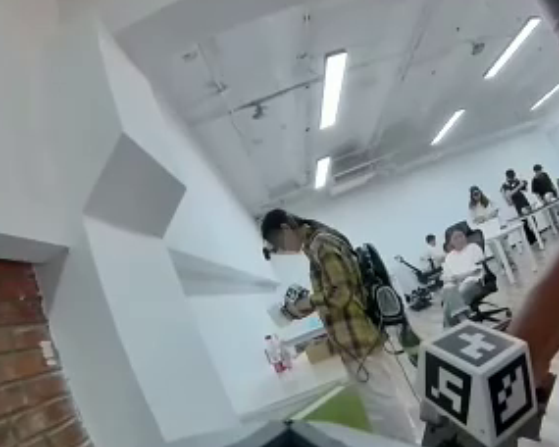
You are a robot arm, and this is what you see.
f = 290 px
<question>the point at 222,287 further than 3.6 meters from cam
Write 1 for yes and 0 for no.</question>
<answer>0</answer>
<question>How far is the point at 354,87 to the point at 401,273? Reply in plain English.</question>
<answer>As the crow flies, the point at 354,87 to the point at 401,273 is 2.59 meters.</answer>
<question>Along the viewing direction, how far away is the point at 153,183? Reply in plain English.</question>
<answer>The camera sees the point at 153,183 at a depth of 0.82 meters.</answer>
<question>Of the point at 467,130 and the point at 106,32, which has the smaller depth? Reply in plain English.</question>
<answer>The point at 467,130 and the point at 106,32 differ in depth, and the closer of them is the point at 106,32.</answer>
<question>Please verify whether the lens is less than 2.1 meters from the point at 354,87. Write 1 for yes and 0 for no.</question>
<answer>0</answer>
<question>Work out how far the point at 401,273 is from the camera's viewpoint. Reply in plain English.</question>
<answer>The point at 401,273 has a depth from the camera of 4.07 meters.</answer>
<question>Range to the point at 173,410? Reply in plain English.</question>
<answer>The point at 173,410 lies at roughly 0.57 meters from the camera.</answer>
